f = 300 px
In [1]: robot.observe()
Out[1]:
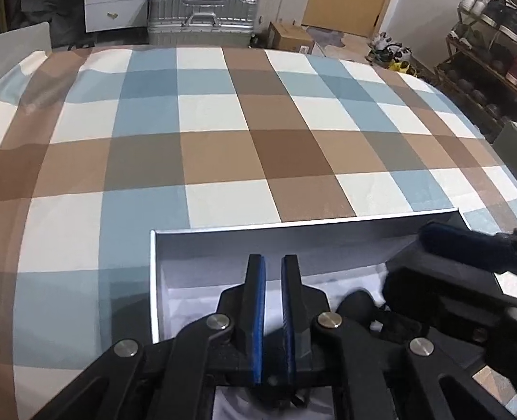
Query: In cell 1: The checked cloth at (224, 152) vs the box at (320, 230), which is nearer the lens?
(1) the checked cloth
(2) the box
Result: 2
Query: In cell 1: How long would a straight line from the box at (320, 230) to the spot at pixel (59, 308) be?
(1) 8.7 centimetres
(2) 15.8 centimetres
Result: 2
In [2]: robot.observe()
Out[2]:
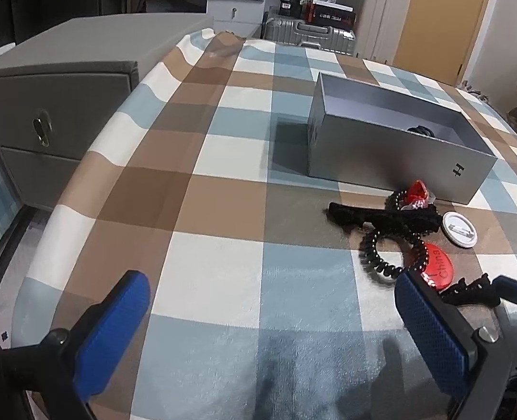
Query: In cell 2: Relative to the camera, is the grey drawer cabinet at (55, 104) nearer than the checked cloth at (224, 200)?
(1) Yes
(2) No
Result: 2
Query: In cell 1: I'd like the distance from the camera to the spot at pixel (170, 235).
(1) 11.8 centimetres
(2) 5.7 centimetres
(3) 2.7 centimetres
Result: 1
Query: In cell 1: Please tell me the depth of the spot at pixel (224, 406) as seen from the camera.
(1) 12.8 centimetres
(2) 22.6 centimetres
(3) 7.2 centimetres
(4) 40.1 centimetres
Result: 1
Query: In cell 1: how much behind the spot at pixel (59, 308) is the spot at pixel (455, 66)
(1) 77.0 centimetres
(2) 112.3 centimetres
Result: 2
